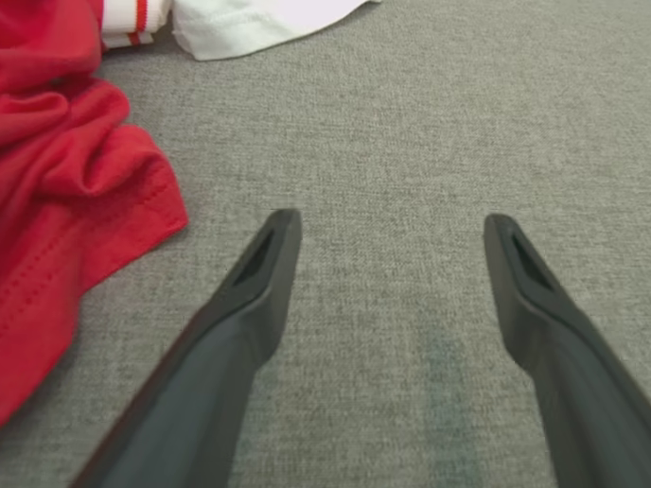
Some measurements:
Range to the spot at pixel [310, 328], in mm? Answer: 120 mm.
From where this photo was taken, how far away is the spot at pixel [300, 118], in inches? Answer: 6.4 in, roughly.
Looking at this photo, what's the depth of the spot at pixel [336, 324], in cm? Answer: That's 12.1 cm.
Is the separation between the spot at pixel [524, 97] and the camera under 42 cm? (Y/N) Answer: Y.
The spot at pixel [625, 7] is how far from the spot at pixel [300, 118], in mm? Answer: About 276 mm apart.
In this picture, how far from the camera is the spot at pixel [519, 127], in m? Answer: 0.173 m or so.
